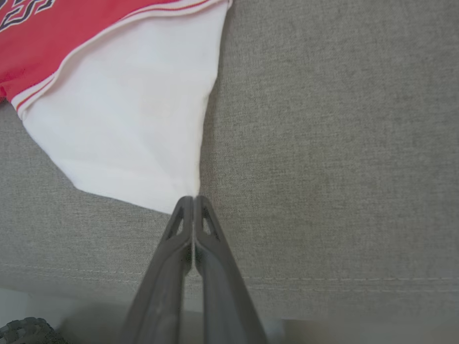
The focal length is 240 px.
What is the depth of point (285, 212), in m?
0.123
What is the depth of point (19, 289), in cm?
18.8
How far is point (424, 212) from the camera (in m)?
0.104
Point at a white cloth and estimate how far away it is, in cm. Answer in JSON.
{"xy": [114, 119], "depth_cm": 14.7}
